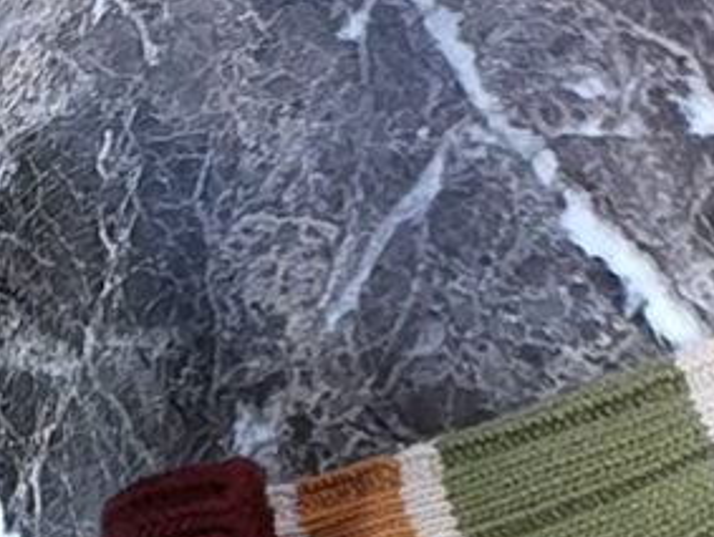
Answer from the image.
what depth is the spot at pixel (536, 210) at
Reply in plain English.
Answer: The range from the camera to the spot at pixel (536, 210) is 12.3 centimeters.
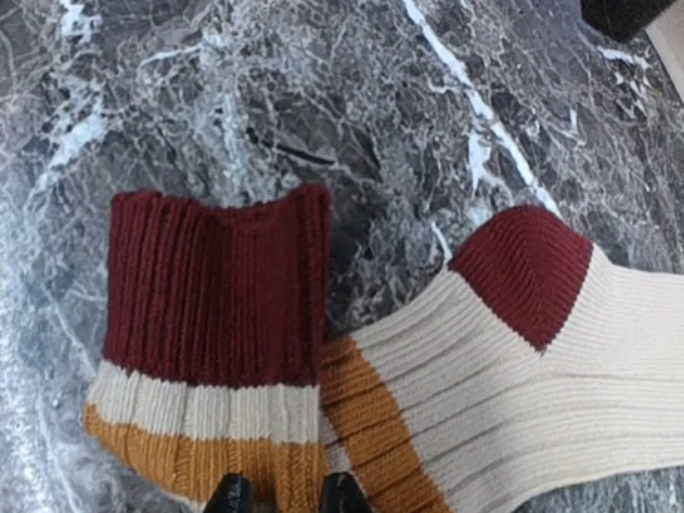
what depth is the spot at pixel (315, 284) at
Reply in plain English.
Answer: The range from the camera to the spot at pixel (315, 284) is 11.1 centimeters.
